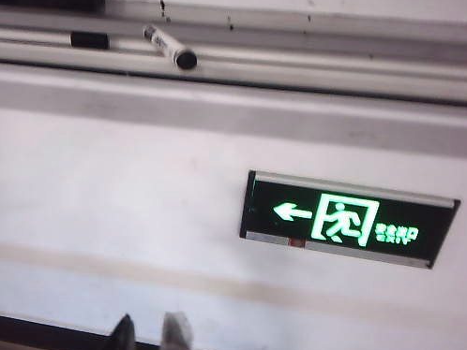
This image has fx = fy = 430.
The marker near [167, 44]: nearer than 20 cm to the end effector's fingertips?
no
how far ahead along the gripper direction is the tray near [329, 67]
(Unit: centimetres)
approximately 29.6 cm
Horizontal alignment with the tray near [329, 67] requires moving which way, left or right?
right
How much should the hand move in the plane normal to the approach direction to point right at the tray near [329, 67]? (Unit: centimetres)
12.8 cm right and 4.3 cm down
